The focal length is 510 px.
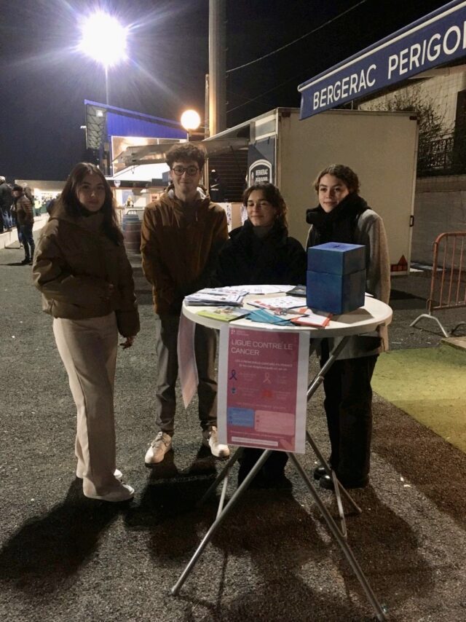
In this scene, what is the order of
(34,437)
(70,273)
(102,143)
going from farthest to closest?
(102,143) > (34,437) > (70,273)

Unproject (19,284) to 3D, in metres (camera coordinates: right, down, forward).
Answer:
(-4.15, -0.52, 9.92)

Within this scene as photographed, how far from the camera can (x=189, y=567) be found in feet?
7.28

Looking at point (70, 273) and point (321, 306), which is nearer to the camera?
point (321, 306)

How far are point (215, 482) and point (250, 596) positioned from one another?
628 millimetres

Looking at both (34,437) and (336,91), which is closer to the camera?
(34,437)

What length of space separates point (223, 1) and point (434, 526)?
1120 cm

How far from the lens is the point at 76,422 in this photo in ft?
12.9

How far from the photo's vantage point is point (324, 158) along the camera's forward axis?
8.18m

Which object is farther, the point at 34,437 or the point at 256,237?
the point at 34,437

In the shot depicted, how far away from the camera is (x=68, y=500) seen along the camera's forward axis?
2.92 meters

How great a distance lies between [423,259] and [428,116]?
4.53 m

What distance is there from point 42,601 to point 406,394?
333 cm

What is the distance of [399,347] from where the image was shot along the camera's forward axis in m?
5.86

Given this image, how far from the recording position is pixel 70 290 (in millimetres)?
2621

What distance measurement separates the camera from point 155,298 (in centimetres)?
332

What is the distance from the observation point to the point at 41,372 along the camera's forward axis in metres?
5.05

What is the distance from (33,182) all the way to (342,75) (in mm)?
64934

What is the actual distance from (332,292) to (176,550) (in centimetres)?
148

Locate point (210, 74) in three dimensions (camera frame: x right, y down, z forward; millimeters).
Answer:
(-513, -5462, 11797)

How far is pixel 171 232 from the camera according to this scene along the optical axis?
3.25m

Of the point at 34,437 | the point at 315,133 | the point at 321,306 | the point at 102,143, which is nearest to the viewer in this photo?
the point at 321,306

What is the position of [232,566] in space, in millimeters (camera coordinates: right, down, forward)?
(-2, 1195, 2389)
